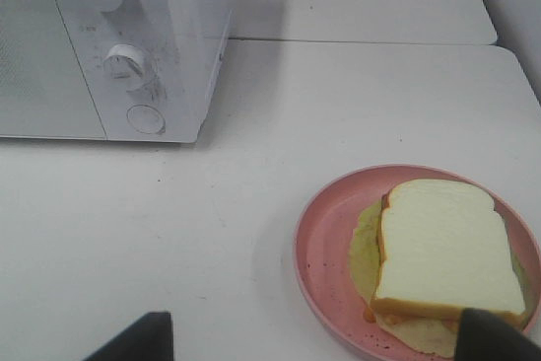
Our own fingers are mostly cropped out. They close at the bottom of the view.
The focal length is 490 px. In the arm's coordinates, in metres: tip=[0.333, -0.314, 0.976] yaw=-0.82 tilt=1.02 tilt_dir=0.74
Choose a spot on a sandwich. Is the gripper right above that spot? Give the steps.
Sandwich: at (448, 252)
Spot straight below the gripper: below the image
Gap right in the image ≈ 0.114 m
Gap up in the image ≈ 0.162 m
Image right, in the arm's axes = (cos(yaw), sin(yaw)) = (cos(-0.82), sin(-0.82)) = (0.682, -0.731)
Image up, in the arm's axes = (-sin(yaw), cos(yaw)) = (0.731, 0.682)
Move = gap right × image right + gap up × image up = 0.114 × (0.682, -0.731) + 0.162 × (0.731, 0.682) = (0.196, 0.027) m
Target = tip + move = (0.333, -0.314) + (0.196, 0.027) = (0.529, -0.287) m
Distance to move = √(0.196² + 0.027²) = 0.198 m
Lined up (within 0.02 m)? 0.198 ≥ 0.02, so no
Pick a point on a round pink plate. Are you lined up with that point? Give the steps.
Round pink plate: at (325, 267)
Spot straight below the gripper: below the image
Gap right in the image ≈ 0.022 m
Gap up in the image ≈ 0.176 m
Image right, in the arm's axes = (cos(yaw), sin(yaw)) = (cos(-0.82), sin(-0.82)) = (0.682, -0.731)
Image up, in the arm's axes = (-sin(yaw), cos(yaw)) = (0.731, 0.682)
Move = gap right × image right + gap up × image up = 0.022 × (0.682, -0.731) + 0.176 × (0.731, 0.682) = (0.144, 0.104) m
Target = tip + move = (0.333, -0.314) + (0.144, 0.104) = (0.477, -0.210) m
Distance to move = √(0.144² + 0.104²) = 0.178 m
Lined up (within 0.02 m)? 0.178 ≥ 0.02, so no
